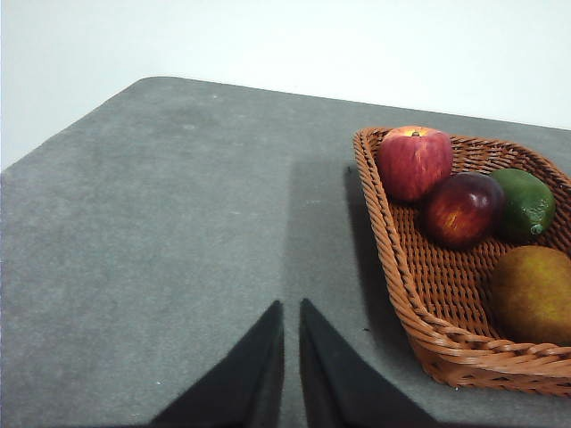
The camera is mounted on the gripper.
### What distance separates the point at 252,220 from the basket @ 392,259 (centimeters)? Digits only.
15.7

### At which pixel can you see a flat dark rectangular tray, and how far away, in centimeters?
Can't see any flat dark rectangular tray

